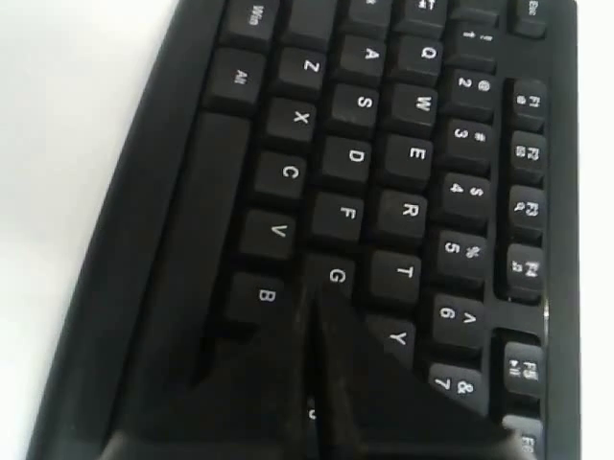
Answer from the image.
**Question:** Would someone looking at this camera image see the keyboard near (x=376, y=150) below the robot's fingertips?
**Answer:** No.

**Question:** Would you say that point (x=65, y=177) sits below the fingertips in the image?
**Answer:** No.

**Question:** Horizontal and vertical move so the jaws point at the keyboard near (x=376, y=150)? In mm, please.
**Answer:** Jog 21 millimeters to the right and 39 millimeters up.

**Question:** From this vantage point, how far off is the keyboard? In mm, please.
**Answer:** Looks like 148 millimeters.

